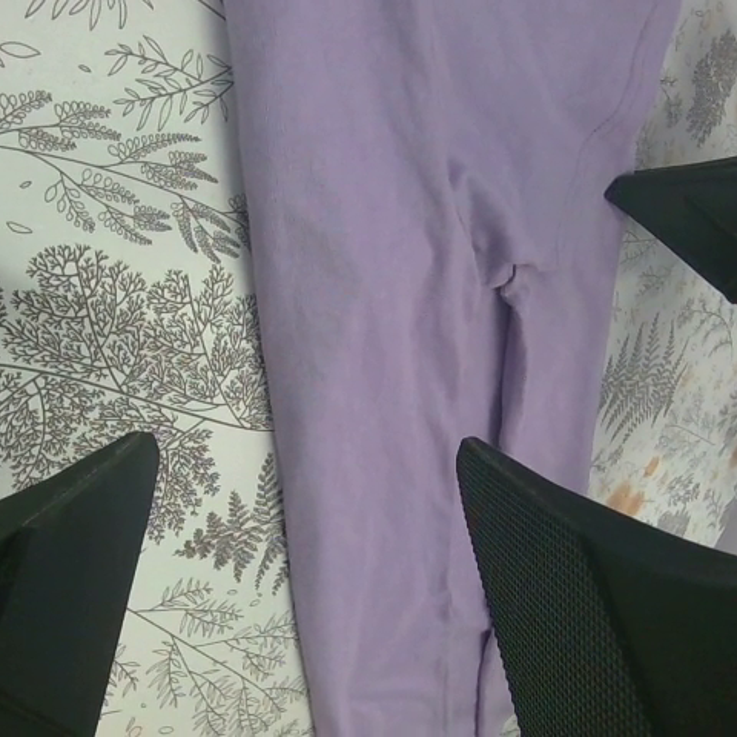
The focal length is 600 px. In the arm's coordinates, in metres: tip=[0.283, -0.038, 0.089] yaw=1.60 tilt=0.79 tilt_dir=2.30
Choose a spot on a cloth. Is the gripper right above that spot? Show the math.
Cloth: pixel (433, 146)
Where the gripper would land: (167, 357)
Gap right in the picture ≈ 0.113 m
Gap up in the picture ≈ 0.065 m
Picture right, in the arm's axes = (cos(yaw), sin(yaw)) = (cos(1.60), sin(1.60)) = (-0.029, 1.000)
Picture up, in the arm's axes = (-sin(yaw), cos(yaw)) = (-1.000, -0.029)
Move = gap right × picture right + gap up × picture up = 0.113 × (-0.029, 1.000) + 0.065 × (-1.000, -0.029) = (-0.068, 0.111) m
Target = tip + move = (0.283, -0.038) + (-0.068, 0.111) = (0.215, 0.073) m
Length of the move = √((-0.068)² + 0.111²) = 0.130 m
Lined up (within 0.02 m)? 0.130 ≥ 0.02, so no
